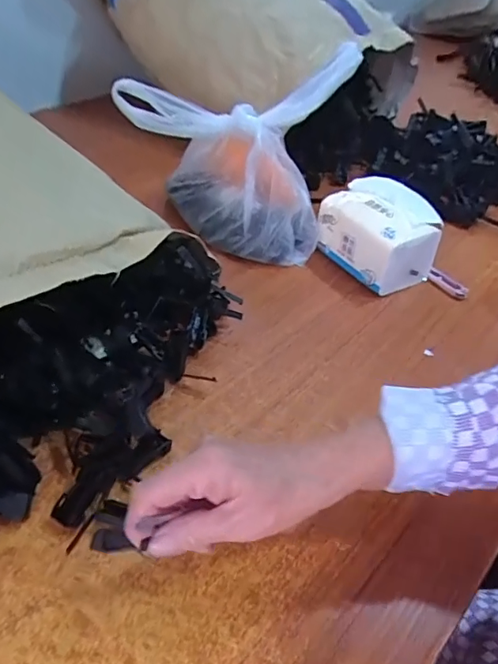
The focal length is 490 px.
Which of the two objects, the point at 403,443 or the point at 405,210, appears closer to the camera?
the point at 403,443

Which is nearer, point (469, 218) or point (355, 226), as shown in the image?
point (355, 226)

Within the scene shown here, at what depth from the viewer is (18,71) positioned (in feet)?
3.31

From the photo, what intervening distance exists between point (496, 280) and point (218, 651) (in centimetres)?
55.8

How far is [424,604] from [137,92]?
0.63 meters

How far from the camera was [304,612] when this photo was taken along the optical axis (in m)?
0.32

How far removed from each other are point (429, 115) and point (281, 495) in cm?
77.4

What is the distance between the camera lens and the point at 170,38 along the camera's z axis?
85.5 centimetres

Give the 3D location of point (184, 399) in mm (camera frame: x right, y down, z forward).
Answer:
(-61, 68, 464)

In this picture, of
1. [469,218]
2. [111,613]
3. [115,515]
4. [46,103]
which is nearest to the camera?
[111,613]

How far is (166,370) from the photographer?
1.561 feet

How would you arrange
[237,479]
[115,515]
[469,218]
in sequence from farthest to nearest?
[469,218], [115,515], [237,479]

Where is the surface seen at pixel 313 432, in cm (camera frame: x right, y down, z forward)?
(6.0, 9.5, 44.0)

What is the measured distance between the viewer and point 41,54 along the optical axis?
0.99 m

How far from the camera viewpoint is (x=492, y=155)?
0.84 m

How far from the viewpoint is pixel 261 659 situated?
291mm

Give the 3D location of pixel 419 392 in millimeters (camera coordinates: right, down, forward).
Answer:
(116, 42, 325)

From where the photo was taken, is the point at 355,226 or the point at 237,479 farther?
the point at 355,226

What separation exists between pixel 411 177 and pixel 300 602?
66.3 cm

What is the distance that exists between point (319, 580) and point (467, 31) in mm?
1783

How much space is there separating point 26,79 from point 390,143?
692mm

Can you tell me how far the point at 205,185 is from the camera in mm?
692

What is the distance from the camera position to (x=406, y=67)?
98.4 cm
